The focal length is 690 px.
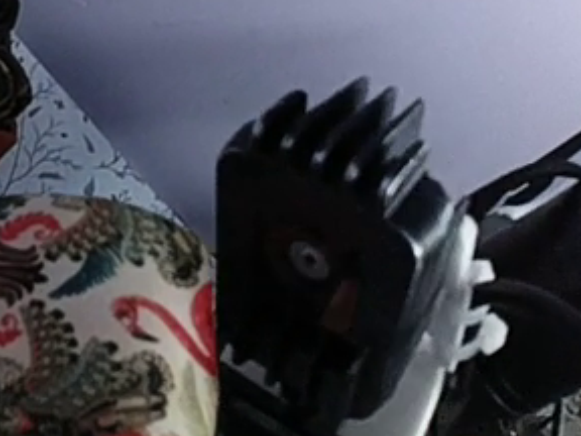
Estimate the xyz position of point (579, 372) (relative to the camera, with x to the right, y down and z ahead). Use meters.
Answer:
(0.081, 0.044, 0.179)

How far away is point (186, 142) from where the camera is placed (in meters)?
0.792

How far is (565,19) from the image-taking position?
0.650 meters

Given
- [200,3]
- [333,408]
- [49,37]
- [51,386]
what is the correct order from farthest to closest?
[49,37], [200,3], [333,408], [51,386]

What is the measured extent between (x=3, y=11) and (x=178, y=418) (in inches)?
23.45

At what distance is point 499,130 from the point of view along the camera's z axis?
0.721 m

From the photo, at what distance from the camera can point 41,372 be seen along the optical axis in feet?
0.276

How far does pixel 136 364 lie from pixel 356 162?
0.044 metres

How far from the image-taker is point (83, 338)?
0.283ft

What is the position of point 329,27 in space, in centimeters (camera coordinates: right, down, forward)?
(4.3, -19.8, 70.0)

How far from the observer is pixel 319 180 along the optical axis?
0.339 ft

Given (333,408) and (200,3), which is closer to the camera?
(333,408)

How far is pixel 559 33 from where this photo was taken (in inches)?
25.91

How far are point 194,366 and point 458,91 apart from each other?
2.181 feet

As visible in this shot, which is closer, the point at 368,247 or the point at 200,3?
the point at 368,247

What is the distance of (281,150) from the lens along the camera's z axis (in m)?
0.106

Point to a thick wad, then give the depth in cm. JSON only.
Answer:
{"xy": [25, 334], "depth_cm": 8.7}

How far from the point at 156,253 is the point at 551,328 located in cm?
12.4
